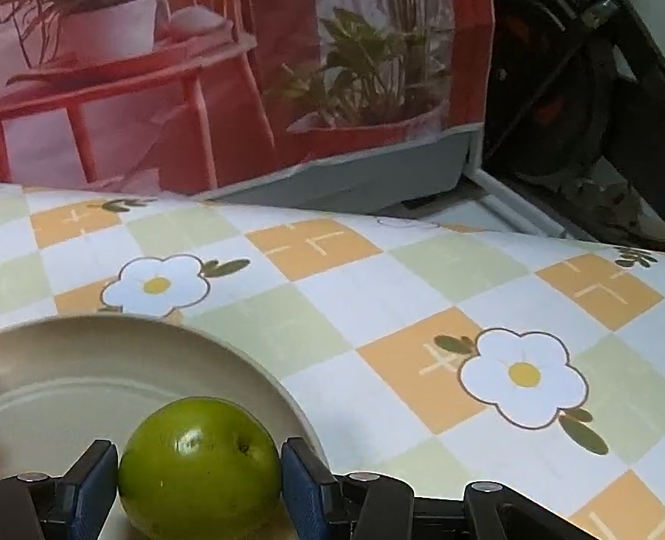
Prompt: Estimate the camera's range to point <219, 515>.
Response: roughly 12.4 centimetres

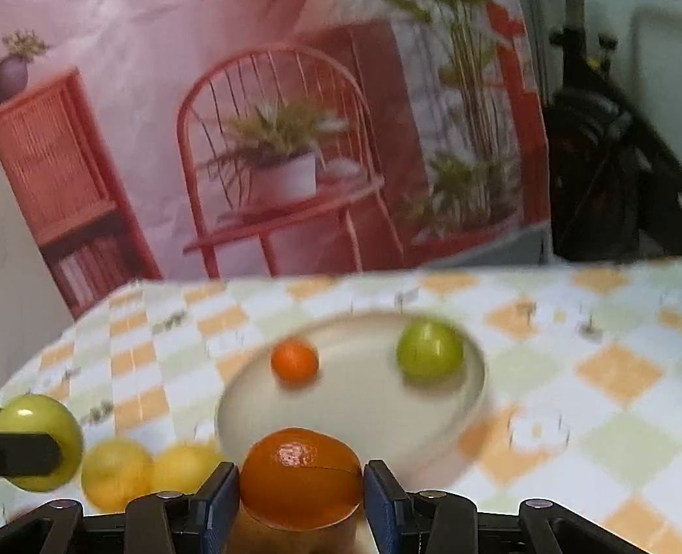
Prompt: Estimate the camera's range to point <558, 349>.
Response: roughly 35.6 centimetres

